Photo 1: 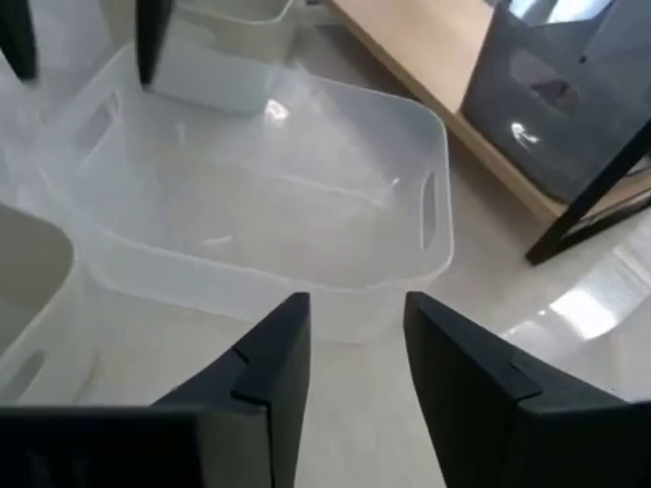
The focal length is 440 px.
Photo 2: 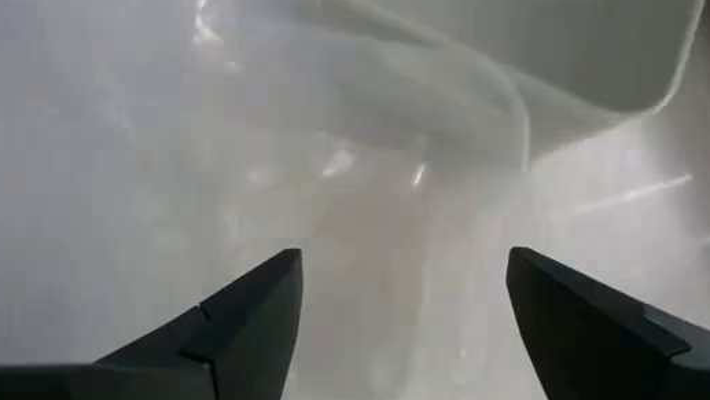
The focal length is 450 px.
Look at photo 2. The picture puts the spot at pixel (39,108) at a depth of 21.1 cm.
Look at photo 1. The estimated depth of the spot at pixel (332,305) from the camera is 25.6 cm.
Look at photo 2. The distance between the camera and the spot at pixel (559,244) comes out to 20.9 cm.
